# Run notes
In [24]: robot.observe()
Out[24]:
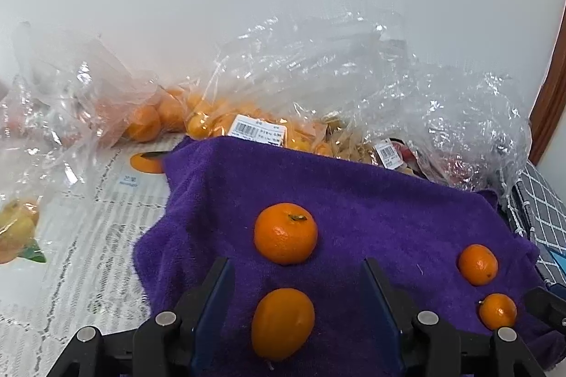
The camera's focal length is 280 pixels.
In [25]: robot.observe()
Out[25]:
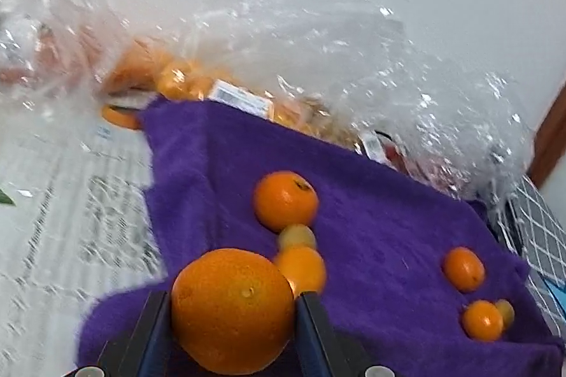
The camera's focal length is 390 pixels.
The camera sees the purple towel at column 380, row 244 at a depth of 31 cm.
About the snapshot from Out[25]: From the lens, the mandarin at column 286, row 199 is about 25 cm away.
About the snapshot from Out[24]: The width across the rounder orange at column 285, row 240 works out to 4 cm.
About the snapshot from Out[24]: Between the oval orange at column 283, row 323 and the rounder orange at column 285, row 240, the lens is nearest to the oval orange.
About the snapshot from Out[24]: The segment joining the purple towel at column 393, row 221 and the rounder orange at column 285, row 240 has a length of 14 cm.
